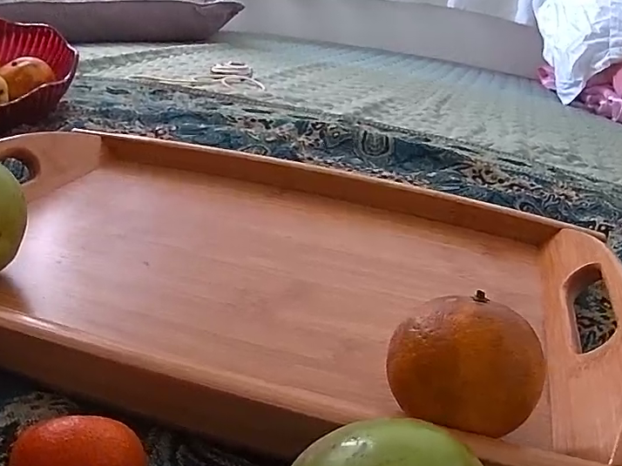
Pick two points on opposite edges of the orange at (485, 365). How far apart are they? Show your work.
Actual size ~ 5.1 cm
Opposite edges: (391, 338), (545, 383)
Apparent size = sqrt((545 - 391)**2 + (383 - 338)**2) = 160 px
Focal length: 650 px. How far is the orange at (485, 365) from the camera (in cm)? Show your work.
Depth = focal length * actual size / apparent size = 650 * 5.1 / 160 = 20.7 cm
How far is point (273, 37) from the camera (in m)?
1.63
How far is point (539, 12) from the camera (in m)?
1.43
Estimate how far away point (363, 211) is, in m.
0.41
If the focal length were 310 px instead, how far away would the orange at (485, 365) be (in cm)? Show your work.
Depth = focal length * actual size / apparent size = 310 * 5.1 / 160 = 9.9 cm
